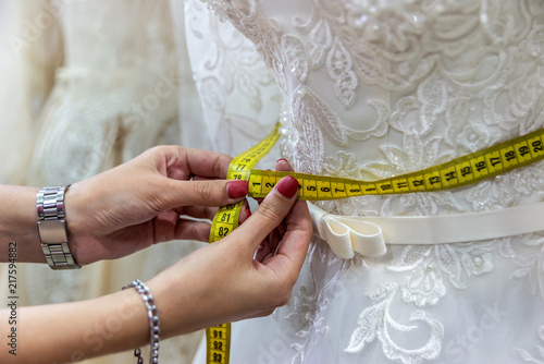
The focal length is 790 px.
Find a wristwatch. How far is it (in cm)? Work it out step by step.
Location: (53, 228)
Endpoints: (48, 187), (60, 268)
Size in the image = √((60 - 48)² + (268 - 187)²) = 82 px
Physical size ≈ 5.9 cm
Distance = focal length · physical size / size in the image = 790 · 5.9 / 82 = 56.8 cm
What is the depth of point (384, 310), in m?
0.491
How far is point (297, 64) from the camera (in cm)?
48.8
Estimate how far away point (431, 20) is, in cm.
44.4
